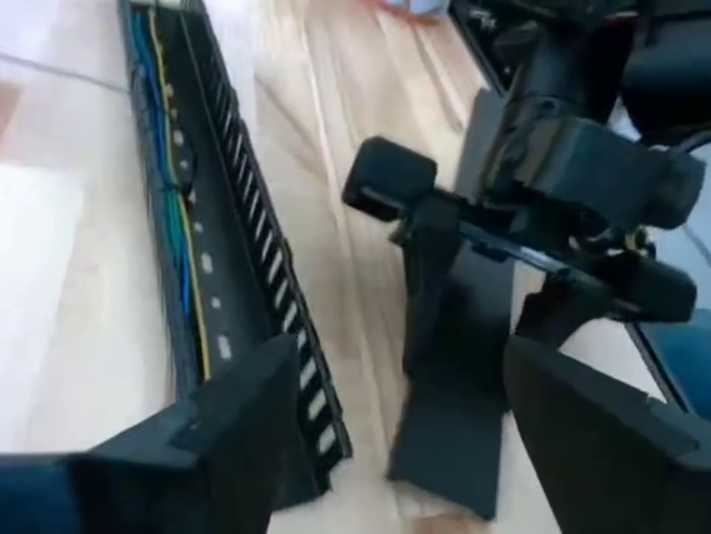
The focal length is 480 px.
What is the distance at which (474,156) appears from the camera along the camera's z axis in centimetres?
29.0

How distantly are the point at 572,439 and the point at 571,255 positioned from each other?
0.510 ft

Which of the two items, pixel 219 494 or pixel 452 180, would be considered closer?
pixel 219 494

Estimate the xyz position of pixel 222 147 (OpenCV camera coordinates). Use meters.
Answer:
(-0.084, -0.076, 0.305)

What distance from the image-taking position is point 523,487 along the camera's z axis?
0.233 metres

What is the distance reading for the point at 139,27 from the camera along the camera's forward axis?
0.358 meters

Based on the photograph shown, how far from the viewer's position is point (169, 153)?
11.31 inches

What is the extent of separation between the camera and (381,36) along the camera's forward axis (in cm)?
50.2

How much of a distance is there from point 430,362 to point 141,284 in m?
0.151

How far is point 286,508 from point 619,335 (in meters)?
0.256

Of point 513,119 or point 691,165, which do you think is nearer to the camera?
point 691,165

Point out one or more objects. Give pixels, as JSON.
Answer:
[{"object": "cables", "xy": [182, 223]}]

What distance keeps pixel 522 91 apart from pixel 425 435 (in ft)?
0.556

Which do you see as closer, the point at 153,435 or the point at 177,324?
the point at 153,435

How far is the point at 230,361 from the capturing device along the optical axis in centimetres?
22.2

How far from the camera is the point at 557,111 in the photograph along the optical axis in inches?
8.52

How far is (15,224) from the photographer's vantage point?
0.231 meters

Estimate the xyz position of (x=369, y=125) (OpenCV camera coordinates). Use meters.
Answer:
(0.011, -0.114, 0.388)
